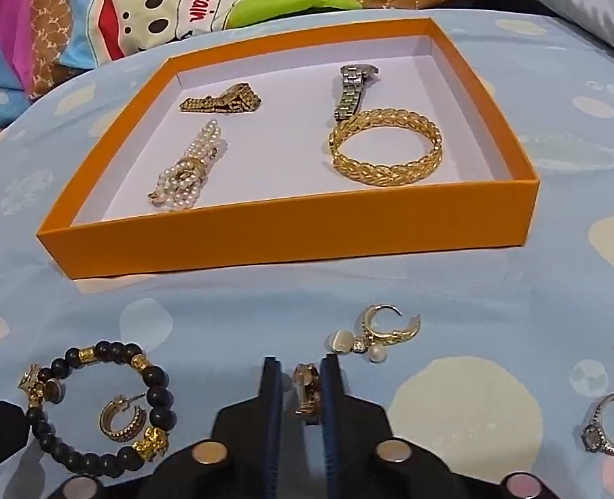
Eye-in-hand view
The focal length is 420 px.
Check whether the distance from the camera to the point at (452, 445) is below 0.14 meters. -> yes
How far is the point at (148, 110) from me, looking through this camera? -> It's 26.8 centimeters away.
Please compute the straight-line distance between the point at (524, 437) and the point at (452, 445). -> roughly 2.3 centimeters
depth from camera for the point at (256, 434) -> Around 8.3 centimeters.
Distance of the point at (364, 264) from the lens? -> 15.7 centimeters from the camera.
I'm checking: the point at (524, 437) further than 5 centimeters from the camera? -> yes
